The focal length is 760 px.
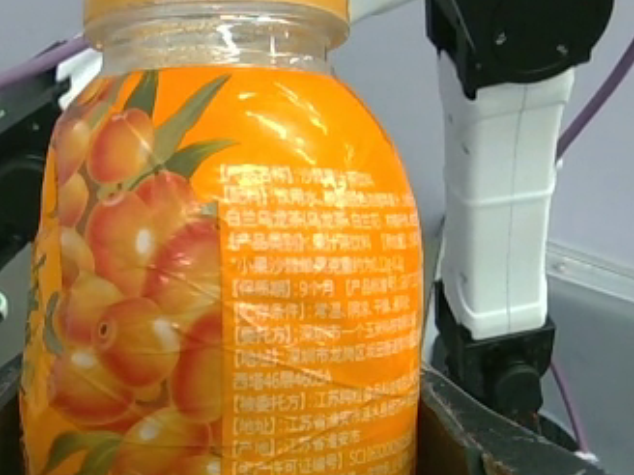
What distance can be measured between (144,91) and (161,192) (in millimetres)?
16

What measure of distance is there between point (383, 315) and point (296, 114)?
29 mm

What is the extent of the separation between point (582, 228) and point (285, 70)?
0.818 m

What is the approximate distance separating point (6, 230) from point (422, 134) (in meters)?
0.551

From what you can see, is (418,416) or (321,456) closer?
(321,456)

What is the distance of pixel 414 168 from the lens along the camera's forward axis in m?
0.866

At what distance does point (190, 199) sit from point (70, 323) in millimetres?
22

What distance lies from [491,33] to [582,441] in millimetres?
426

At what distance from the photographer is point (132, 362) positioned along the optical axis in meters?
0.089

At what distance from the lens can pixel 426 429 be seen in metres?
0.114

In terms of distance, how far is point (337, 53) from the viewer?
31.69 inches

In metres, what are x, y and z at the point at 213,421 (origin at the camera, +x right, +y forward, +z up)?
(-0.012, 0.089, -0.022)

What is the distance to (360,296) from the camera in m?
0.097

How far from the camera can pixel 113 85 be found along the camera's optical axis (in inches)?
4.02

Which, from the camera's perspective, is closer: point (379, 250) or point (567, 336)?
point (379, 250)

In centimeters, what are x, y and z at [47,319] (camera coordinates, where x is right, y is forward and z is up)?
(-3.6, 9.7, -1.1)

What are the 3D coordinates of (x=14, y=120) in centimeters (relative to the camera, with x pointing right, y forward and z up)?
(-14.7, 35.3, 5.7)

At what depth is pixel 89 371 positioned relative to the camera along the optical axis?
91 mm

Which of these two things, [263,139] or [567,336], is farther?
[567,336]

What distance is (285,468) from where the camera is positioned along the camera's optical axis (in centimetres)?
9.2

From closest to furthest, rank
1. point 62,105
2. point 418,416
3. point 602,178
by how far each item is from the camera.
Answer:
point 418,416 → point 62,105 → point 602,178

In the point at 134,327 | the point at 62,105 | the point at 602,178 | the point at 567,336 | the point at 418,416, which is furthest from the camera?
the point at 602,178

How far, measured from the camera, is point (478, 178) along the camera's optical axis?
44.0 centimetres
